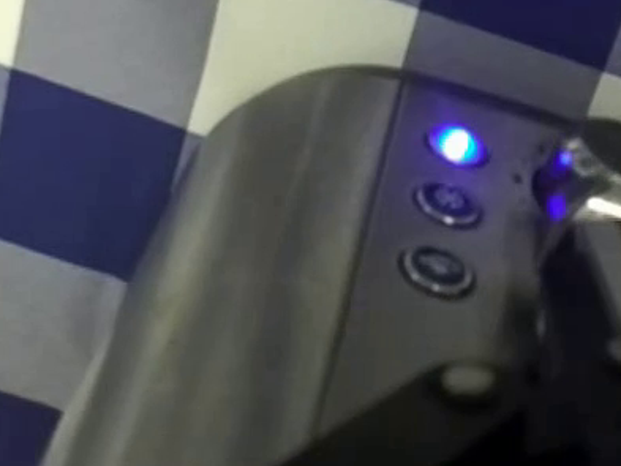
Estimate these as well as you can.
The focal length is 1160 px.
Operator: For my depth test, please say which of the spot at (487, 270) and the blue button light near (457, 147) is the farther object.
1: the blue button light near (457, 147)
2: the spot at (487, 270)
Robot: 1
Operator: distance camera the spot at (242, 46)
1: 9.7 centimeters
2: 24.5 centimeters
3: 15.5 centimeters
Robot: 2
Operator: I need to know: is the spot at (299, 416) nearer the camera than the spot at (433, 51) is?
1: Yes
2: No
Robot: 1
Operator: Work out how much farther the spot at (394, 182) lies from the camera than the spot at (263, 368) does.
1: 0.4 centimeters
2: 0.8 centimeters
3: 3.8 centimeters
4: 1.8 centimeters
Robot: 3
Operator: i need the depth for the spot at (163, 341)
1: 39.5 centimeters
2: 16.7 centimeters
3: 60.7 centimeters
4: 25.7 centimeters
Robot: 2
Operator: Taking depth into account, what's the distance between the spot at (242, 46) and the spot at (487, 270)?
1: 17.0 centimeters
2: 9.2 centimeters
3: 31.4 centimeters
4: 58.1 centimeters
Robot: 2
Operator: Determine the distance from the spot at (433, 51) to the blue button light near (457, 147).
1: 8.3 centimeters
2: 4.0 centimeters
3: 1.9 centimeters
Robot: 2
